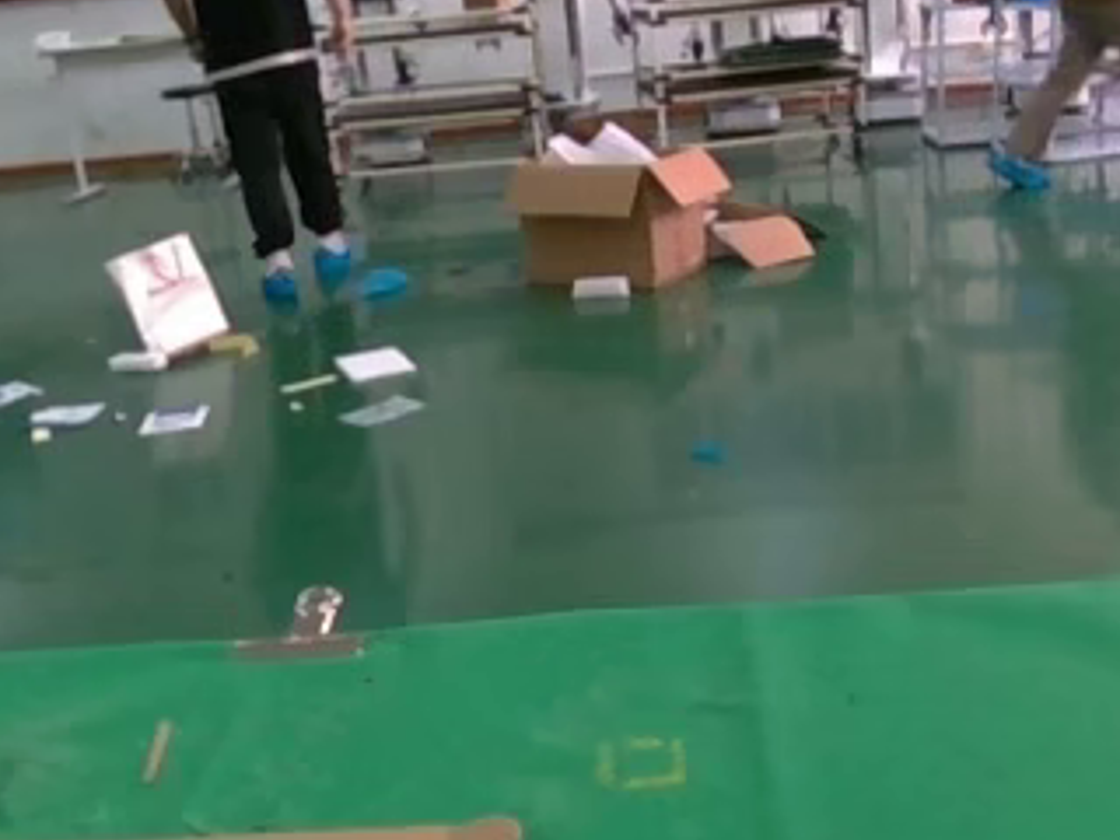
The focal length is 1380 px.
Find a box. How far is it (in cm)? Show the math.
Position in the image: (596, 222)
Edge pixels: (521, 230), (706, 217)
Apparent span = √((706 − 521)² + (230 − 217)²) = 185 px
Physical span ≈ 60.9 cm
Depth = focal length × physical span / apparent span = 1380 × 60.9 / 185 = 454.3 cm
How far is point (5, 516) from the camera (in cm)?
314.9
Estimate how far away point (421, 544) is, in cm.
286.2
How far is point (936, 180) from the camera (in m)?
6.12
